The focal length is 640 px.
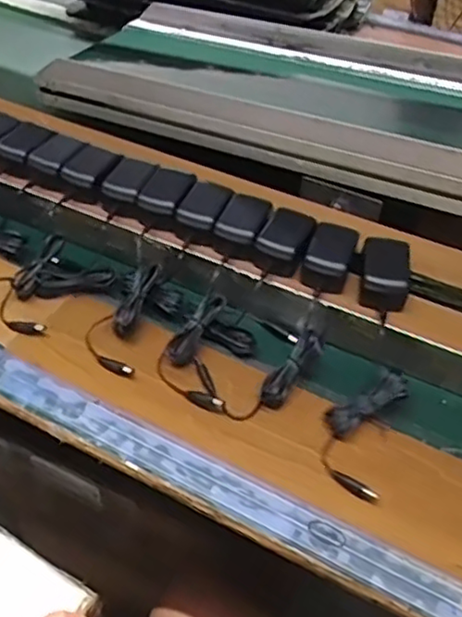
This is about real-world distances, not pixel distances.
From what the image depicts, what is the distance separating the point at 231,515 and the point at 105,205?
336 millimetres

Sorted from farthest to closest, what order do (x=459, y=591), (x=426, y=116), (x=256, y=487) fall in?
1. (x=426, y=116)
2. (x=256, y=487)
3. (x=459, y=591)

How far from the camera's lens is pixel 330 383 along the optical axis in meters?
0.595

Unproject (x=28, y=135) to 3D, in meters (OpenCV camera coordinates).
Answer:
(-0.220, -0.187, 0.691)

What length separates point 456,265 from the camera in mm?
612

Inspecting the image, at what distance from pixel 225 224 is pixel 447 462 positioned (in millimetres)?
286

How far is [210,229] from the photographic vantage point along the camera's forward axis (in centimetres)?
61.2

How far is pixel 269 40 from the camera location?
843 mm

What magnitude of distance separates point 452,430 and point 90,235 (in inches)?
15.54

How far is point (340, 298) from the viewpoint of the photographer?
58.0cm

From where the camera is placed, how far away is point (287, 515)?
0.491 metres

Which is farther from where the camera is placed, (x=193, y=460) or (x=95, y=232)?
(x=95, y=232)

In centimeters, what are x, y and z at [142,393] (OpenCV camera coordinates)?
(-7.7, 7.3, 56.1)

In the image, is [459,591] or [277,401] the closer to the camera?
[459,591]

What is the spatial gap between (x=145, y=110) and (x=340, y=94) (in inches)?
9.16

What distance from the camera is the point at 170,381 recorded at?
0.576 m

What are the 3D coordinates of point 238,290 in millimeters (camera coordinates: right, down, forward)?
(7, -17, 610)

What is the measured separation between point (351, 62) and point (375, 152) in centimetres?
23.0

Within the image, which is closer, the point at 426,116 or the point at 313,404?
the point at 313,404

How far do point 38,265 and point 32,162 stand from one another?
11.8 centimetres

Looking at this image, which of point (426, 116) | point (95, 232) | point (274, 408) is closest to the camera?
point (274, 408)

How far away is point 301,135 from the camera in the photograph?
67.1 cm

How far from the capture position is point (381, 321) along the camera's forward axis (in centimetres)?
56.1
